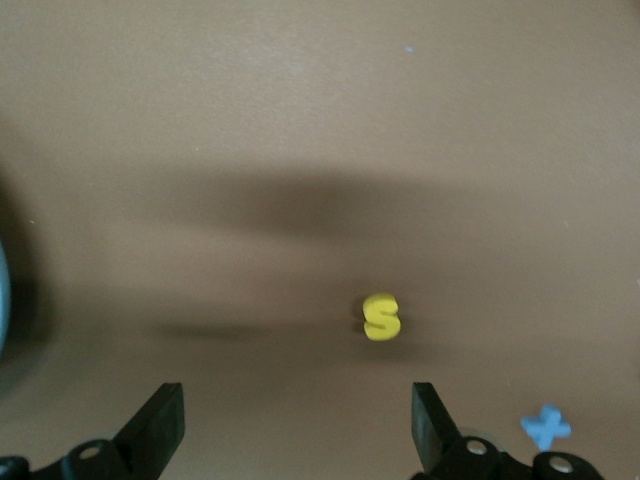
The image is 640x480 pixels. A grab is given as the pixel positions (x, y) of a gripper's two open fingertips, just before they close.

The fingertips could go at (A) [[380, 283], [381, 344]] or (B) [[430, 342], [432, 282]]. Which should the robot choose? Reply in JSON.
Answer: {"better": "A", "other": "misses"}

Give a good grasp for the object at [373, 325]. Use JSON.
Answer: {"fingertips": [[344, 319], [415, 311]]}

